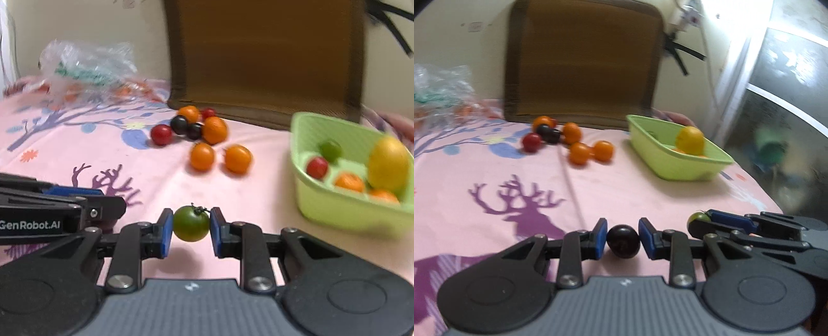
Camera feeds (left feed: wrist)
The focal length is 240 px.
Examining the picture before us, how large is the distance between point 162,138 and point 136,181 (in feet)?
0.260

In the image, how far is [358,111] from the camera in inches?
14.65

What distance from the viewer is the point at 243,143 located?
0.314 meters

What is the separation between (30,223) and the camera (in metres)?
0.088

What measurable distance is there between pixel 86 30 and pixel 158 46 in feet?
0.715

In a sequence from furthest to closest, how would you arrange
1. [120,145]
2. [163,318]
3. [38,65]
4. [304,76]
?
[38,65]
[304,76]
[120,145]
[163,318]

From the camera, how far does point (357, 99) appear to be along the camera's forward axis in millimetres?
368

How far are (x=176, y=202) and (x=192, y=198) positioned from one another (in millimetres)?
17

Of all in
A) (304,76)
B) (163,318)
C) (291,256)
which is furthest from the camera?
(304,76)

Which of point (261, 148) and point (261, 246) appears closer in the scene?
point (261, 246)

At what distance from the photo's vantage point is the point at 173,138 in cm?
31.7

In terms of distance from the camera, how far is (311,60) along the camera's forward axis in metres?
0.359

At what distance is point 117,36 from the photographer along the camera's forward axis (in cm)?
45.8

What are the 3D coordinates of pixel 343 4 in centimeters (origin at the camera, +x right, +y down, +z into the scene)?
(24.1, -27.3, 28.2)

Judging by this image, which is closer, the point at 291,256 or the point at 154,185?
the point at 291,256

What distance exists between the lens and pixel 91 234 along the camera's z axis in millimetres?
83

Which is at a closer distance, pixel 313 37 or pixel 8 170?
pixel 8 170

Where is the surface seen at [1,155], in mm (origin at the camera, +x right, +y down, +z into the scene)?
(-314, -15, 262)

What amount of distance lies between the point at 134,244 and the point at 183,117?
247mm

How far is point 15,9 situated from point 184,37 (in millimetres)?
662

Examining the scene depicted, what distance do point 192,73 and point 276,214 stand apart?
0.348 m

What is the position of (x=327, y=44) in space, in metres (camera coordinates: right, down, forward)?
(0.215, -0.210, 0.334)

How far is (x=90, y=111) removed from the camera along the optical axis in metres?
0.397
